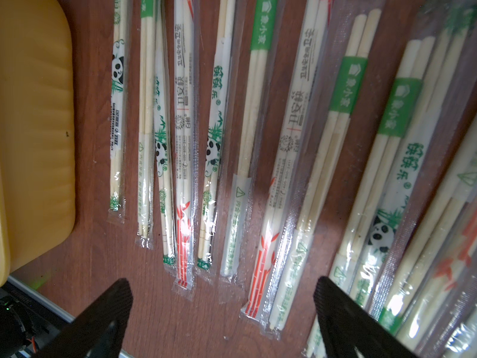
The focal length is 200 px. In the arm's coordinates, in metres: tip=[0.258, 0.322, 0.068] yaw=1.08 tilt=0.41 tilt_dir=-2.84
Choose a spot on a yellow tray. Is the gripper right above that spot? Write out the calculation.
Yellow tray: pixel (10, 57)
Spot straight below the gripper: (250, 237)
Offset right in the picture ≈ -0.152 m
Offset up in the picture ≈ 0.114 m
Picture right, in the arm's axes = (cos(yaw), sin(yaw)) = (cos(1.08), sin(1.08)) = (0.471, 0.882)
Picture up, in the arm's axes = (-sin(yaw), cos(yaw)) = (-0.882, 0.471)
Move = offset right × picture right + offset up × picture up = -0.152 × (0.471, 0.882) + 0.114 × (-0.882, 0.471) = (-0.172, -0.080) m
Goal = tip + move = (0.258, 0.322) + (-0.172, -0.080) = (0.086, 0.242) m
Length of the move = √((-0.172)² + (-0.080)²) = 0.190 m
Lined up (within 0.02 m)? 0.190 ≥ 0.02, so no
